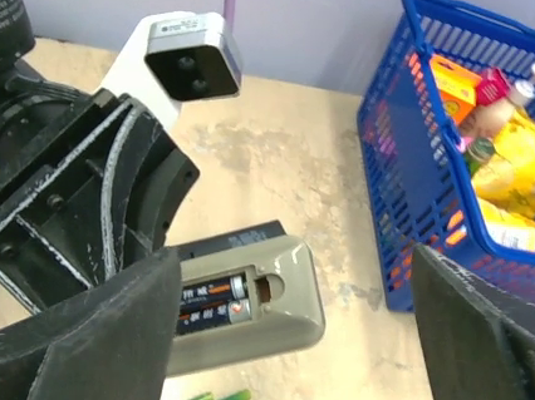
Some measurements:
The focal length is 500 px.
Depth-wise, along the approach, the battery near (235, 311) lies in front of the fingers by 1 centimetre.
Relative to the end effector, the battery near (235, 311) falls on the left.
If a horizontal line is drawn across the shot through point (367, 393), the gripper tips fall above it.
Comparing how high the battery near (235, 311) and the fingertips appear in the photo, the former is lower.
